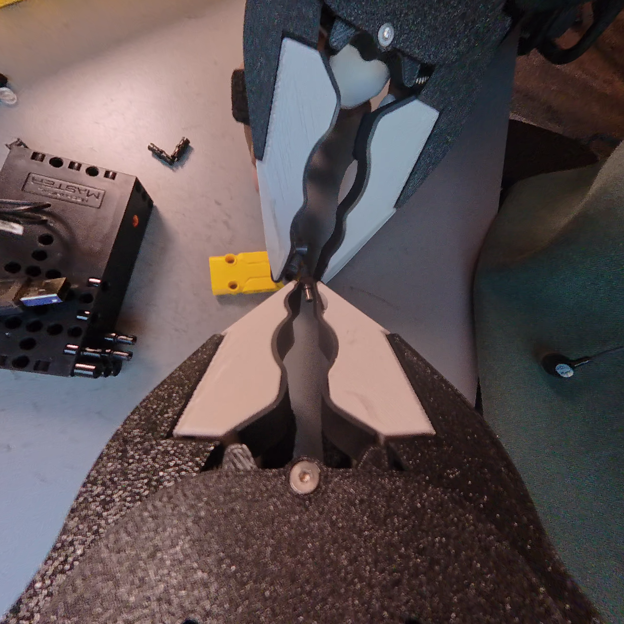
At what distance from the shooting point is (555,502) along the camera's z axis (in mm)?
133

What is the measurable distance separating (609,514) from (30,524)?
10.60 inches

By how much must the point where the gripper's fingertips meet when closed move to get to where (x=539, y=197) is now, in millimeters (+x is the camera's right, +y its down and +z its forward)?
(180, -76, 55)

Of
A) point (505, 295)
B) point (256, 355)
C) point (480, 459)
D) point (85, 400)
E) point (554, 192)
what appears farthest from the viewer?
point (554, 192)

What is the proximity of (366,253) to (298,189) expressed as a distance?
8.0cm

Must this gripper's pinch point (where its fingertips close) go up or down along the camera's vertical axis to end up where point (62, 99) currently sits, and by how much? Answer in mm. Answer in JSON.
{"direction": "up", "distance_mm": 117}

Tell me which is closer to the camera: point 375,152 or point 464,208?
point 375,152

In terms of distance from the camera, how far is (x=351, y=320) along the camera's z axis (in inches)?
4.10

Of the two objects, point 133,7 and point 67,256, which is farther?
point 133,7

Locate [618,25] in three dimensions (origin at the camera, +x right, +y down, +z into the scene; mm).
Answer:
(1798, -1680, 1534)

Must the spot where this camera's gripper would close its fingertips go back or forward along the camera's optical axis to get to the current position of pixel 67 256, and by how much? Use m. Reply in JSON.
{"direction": "back", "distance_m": 0.028}

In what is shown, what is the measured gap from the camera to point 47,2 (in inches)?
6.71

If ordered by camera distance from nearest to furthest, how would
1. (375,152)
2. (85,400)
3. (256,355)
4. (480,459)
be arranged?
(480,459) → (256,355) → (375,152) → (85,400)

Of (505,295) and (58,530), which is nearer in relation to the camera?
(58,530)

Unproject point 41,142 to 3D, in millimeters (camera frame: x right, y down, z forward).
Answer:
(-160, -100, 155)

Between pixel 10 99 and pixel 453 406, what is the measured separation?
0.904 ft

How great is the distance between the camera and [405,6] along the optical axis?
0.290ft

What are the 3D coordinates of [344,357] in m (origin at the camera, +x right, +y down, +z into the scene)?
(0.011, 0.015, 0.087)

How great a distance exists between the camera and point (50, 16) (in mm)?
169

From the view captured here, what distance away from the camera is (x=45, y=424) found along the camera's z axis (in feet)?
0.431

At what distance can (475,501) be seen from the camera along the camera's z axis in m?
0.052

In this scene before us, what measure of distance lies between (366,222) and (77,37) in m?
0.227

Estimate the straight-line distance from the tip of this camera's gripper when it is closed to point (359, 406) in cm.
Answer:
9.2

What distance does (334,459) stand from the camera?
0.155m

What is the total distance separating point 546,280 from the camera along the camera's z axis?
0.149 metres

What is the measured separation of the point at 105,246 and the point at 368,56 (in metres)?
0.147

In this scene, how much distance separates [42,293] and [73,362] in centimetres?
3.3
